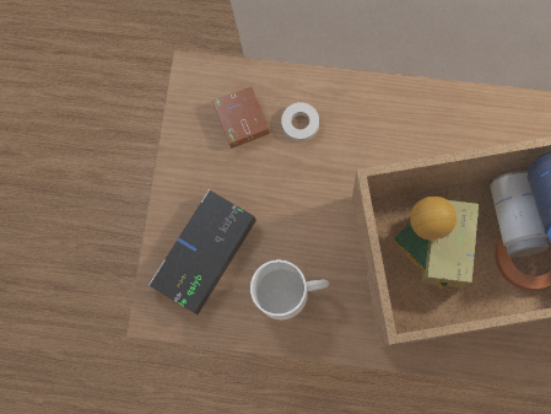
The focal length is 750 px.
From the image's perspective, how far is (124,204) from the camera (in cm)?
224.9

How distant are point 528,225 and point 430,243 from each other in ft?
0.501

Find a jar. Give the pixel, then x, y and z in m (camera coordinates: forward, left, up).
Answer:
(518,215), at (1.148, -0.378, -0.013)

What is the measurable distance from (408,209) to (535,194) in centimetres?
22.0

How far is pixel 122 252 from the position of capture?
2.218m

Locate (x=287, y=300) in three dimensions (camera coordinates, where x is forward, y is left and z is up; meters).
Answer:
(1.233, -0.020, -0.155)

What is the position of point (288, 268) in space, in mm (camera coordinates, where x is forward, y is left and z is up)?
(1215, -22, -101)

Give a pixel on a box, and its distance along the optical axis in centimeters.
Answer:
(203, 252), 122.5 centimeters

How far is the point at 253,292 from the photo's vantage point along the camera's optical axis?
1166 mm

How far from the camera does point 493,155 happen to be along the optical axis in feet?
3.603

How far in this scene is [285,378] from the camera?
6.916 feet

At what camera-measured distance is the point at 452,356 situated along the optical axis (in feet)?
3.936

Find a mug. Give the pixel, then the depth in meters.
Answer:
(281, 289), 1.237 meters

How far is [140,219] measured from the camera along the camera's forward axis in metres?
2.236

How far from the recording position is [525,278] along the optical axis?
3.913ft
